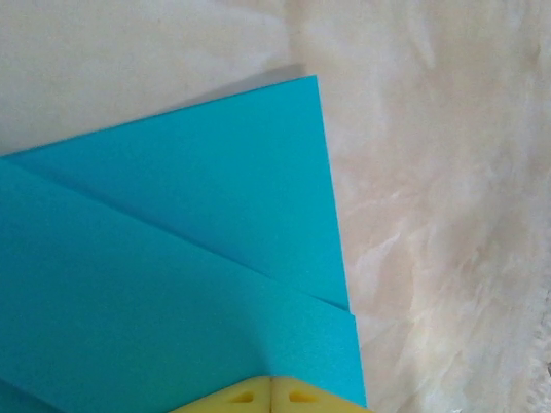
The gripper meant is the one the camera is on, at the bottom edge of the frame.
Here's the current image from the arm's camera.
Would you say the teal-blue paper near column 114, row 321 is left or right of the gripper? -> Left.
